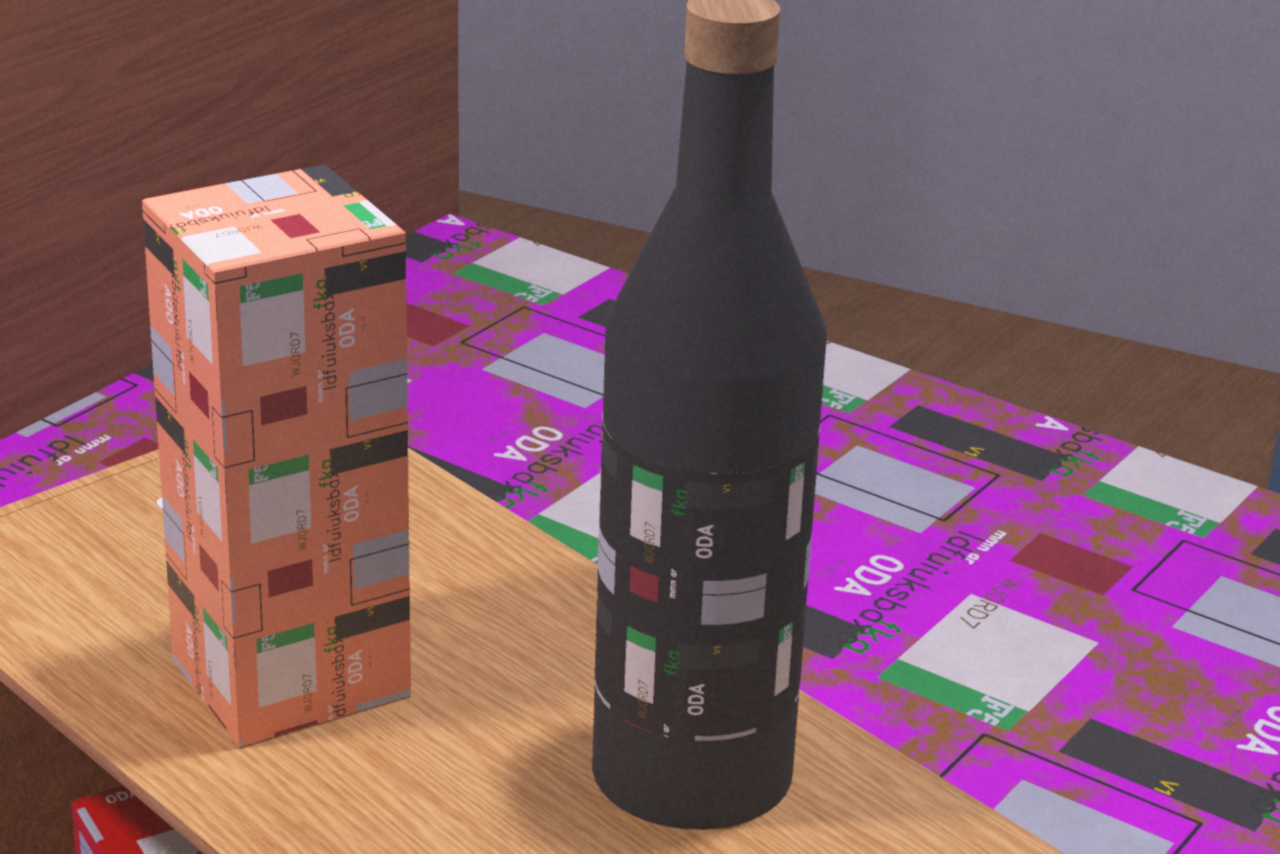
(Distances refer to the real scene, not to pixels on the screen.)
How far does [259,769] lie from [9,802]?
0.872 feet

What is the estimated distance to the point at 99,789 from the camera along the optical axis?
120.7 cm

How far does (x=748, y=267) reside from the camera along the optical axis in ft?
2.752

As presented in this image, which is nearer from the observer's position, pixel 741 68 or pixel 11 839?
pixel 741 68

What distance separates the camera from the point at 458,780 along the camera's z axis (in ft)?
3.124

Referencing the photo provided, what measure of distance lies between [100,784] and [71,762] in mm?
24

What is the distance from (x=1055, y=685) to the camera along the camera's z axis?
152.8 centimetres

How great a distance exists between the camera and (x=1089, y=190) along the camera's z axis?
379.2cm

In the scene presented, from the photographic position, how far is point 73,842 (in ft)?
3.964

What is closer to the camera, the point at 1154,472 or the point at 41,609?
the point at 41,609

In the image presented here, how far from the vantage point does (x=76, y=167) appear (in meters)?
1.723

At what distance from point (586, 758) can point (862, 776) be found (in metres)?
0.104

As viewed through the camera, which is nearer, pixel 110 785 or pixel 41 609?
pixel 41 609

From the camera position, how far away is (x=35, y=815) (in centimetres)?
118.5

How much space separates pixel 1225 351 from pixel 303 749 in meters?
3.025

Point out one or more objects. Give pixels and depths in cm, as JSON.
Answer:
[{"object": "box", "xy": [282, 447], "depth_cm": 91.4}]

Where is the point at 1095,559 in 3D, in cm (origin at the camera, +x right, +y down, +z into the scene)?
(29.5, 8.6, 165.5)

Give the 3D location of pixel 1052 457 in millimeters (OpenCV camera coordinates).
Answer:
(286, 21, 1771)
